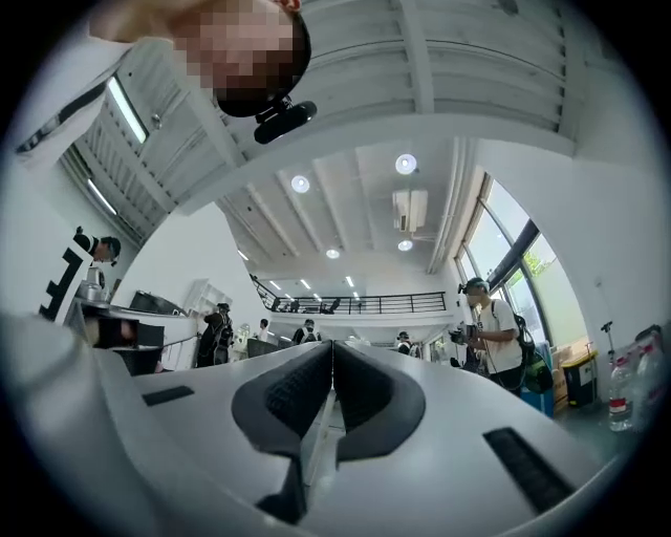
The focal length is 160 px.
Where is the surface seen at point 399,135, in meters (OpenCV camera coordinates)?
(0.491, -0.992, 0.965)

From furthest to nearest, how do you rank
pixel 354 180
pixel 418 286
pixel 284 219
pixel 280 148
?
1. pixel 284 219
2. pixel 418 286
3. pixel 354 180
4. pixel 280 148

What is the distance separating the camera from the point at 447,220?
3.78 meters

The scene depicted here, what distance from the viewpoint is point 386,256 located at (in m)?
6.36

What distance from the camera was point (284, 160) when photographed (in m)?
1.23

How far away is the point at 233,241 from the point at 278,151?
3323mm

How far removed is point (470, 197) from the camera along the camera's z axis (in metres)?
2.94

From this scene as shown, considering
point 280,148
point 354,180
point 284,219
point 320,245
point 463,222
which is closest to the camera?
point 280,148

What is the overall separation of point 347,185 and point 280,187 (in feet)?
7.69

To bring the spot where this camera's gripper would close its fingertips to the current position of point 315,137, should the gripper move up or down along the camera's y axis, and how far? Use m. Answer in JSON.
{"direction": "up", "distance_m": 1.066}

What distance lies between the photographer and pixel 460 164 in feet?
8.48

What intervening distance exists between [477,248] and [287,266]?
7.57 m

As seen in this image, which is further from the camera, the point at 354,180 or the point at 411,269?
the point at 411,269

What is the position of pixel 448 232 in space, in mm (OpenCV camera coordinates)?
(3300, -969, 4040)

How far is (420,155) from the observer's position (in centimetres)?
337.3

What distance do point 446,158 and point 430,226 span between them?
2.31 m

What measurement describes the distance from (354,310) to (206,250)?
17.143 feet

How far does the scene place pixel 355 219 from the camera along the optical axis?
5.70m

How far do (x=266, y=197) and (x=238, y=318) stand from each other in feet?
14.11

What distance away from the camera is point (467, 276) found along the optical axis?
4008mm

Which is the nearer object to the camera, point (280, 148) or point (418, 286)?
point (280, 148)

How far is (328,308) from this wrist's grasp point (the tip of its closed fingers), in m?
6.71

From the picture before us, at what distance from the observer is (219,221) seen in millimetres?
3234

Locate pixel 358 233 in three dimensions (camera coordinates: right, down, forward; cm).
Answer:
(88.5, -127.1, 619.0)

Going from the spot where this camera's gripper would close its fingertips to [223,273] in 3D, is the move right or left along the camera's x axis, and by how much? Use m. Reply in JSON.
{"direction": "left", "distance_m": 2.602}

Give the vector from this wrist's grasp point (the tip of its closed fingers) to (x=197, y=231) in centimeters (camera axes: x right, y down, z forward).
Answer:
(-285.8, -75.9, 253.4)
